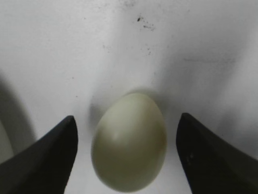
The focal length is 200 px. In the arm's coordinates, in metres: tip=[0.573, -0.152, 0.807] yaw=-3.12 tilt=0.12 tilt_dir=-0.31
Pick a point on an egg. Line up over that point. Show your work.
Egg: pixel (129, 141)
Spot straight below the gripper: (127, 131)
Gap right in the picture ≈ 0.002 m
Gap up in the picture ≈ 0.004 m
Picture right, in the arm's axes = (cos(yaw), sin(yaw)) = (cos(-3.12), sin(-3.12)) = (-1.000, -0.022)
Picture up, in the arm's axes = (-sin(yaw), cos(yaw)) = (0.022, -1.000)
Move = gap right · picture right + gap up · picture up = 0.002 · (-1.000, -0.022) + 0.004 · (0.022, -1.000) = (-0.002, -0.004) m
New position = tip + move = (0.573, -0.152) + (-0.002, -0.004) = (0.571, -0.156) m
Length of the move = √((-0.002)² + (-0.004)²) = 0.004 m
Lined up before the move (within 0.02 m)? 0.004 < 0.02, so yes
